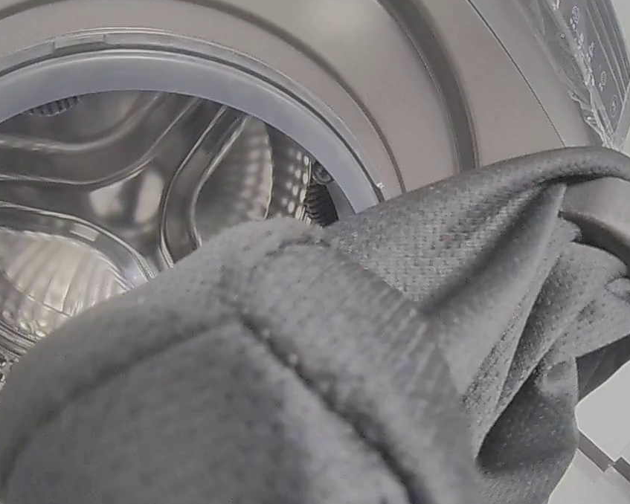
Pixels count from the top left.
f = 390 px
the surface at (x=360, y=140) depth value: 8 inches
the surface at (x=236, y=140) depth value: 19 inches
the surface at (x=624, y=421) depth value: 65 inches
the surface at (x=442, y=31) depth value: 7 inches
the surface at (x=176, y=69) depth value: 6 inches
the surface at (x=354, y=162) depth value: 8 inches
